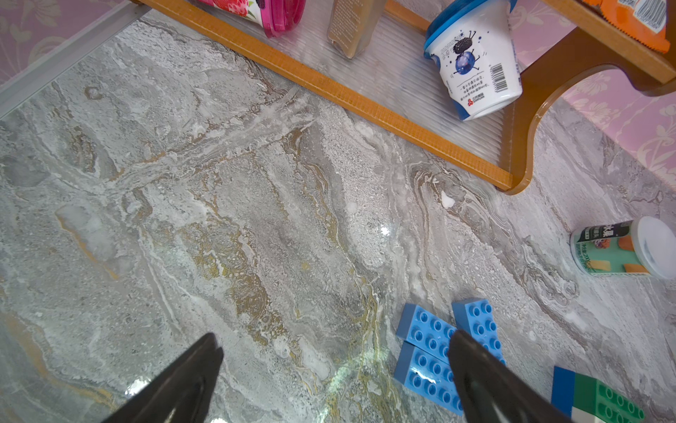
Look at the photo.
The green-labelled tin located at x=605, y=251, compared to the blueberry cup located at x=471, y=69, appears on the right side in the image.
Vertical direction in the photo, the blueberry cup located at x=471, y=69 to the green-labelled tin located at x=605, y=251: down.
